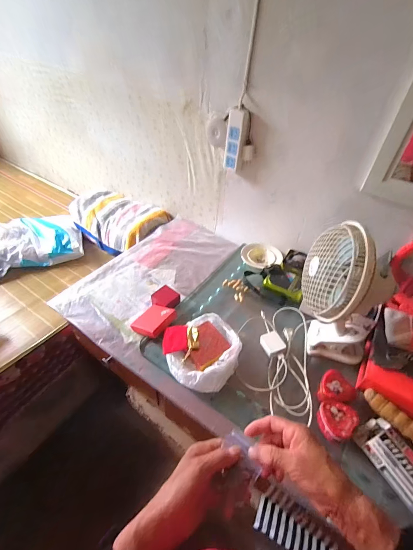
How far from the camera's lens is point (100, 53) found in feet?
3.279

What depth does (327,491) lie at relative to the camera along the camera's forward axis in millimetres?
299

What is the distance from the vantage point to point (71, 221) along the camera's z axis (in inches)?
50.19

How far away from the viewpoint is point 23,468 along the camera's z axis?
1139 mm

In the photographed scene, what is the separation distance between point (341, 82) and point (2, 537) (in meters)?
1.850

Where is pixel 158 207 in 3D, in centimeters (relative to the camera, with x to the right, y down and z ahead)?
(-20.3, -28.7, 120.0)

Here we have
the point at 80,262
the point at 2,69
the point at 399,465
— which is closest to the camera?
the point at 399,465

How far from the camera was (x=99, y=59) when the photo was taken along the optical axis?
101.5 centimetres

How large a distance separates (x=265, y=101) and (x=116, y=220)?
0.728m

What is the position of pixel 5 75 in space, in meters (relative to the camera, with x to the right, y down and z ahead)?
(-0.997, -0.987, 1.395)

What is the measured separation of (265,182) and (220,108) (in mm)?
258

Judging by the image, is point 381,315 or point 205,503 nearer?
point 205,503

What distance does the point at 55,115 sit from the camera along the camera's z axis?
1.332m

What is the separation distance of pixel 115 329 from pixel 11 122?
5.223ft

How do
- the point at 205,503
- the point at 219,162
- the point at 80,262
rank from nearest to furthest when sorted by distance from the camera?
1. the point at 205,503
2. the point at 219,162
3. the point at 80,262

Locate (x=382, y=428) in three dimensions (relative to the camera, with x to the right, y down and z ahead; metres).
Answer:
(0.352, 0.306, 0.562)

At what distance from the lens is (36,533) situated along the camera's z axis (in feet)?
3.722

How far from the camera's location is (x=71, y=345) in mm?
968

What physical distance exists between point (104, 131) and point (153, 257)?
2.114ft

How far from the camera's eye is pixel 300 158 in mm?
804

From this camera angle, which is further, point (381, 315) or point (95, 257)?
point (95, 257)

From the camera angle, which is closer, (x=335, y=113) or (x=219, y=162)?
(x=335, y=113)

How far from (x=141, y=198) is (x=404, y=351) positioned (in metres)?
1.090
